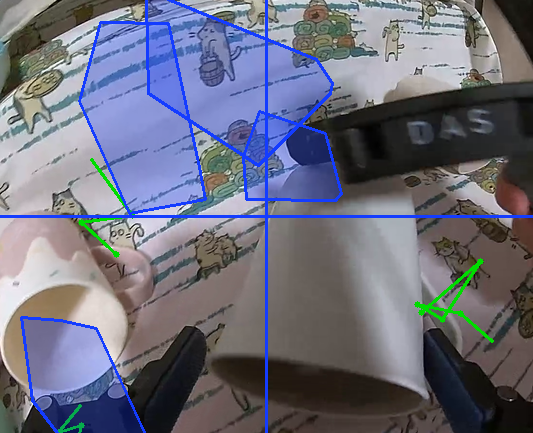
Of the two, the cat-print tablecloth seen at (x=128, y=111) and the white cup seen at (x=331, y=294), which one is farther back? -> The cat-print tablecloth
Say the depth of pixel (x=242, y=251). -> 20.7 cm
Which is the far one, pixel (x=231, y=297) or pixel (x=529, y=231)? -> Pixel (x=231, y=297)
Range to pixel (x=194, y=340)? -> 10.1 cm
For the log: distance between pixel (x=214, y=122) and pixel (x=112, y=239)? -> 12.7 cm
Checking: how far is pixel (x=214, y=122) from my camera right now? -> 22.9 cm
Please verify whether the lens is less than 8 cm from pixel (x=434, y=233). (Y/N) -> N
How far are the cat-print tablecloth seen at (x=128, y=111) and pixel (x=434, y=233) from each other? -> 23.6 cm
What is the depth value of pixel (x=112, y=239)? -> 22.9 cm
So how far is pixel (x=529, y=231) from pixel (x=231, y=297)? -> 17.2 cm
